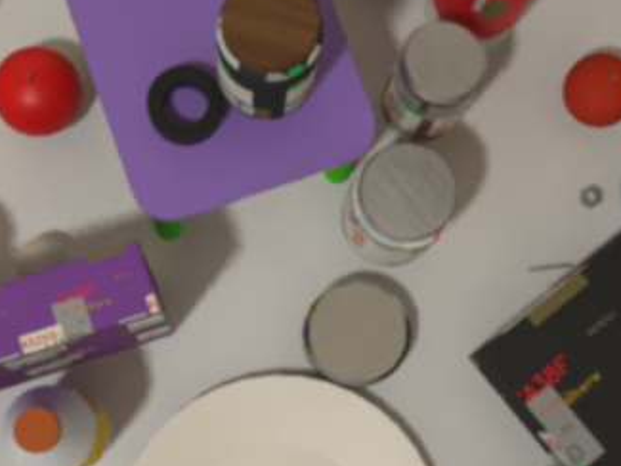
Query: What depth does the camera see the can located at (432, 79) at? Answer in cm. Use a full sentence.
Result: The can located at (432, 79) sits 89.6 centimeters from the camera.
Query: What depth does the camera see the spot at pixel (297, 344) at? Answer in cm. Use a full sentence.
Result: The spot at pixel (297, 344) sits 97.8 centimeters from the camera.
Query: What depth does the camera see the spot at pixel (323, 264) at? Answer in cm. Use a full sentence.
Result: The spot at pixel (323, 264) sits 99.1 centimeters from the camera.
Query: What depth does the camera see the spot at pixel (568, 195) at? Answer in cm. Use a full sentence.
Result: The spot at pixel (568, 195) sits 101.5 centimeters from the camera.
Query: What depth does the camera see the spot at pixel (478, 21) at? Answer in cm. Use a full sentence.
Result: The spot at pixel (478, 21) sits 95.2 centimeters from the camera.
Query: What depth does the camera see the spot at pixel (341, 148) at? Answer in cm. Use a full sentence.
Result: The spot at pixel (341, 148) sits 87.0 centimeters from the camera.
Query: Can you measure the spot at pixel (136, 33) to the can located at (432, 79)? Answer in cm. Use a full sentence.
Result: The spot at pixel (136, 33) and the can located at (432, 79) are 21.9 centimeters apart.
